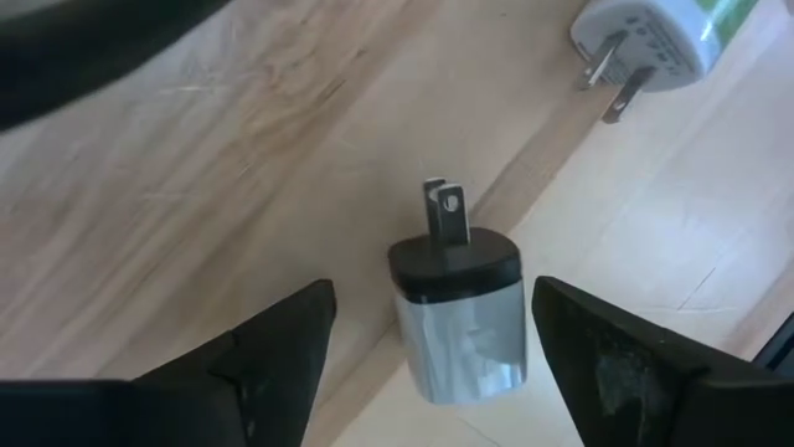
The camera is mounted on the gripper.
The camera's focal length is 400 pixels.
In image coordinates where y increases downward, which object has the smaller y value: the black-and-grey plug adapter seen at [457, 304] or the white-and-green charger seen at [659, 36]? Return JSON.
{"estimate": "the white-and-green charger"}

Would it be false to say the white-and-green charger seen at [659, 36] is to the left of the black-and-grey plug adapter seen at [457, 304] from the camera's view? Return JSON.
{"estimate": "yes"}

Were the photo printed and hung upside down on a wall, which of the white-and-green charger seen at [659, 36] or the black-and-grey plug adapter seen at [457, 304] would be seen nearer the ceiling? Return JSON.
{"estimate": "the black-and-grey plug adapter"}

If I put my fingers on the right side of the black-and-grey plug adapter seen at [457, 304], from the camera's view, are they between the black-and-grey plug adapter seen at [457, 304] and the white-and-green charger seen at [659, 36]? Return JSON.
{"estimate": "yes"}

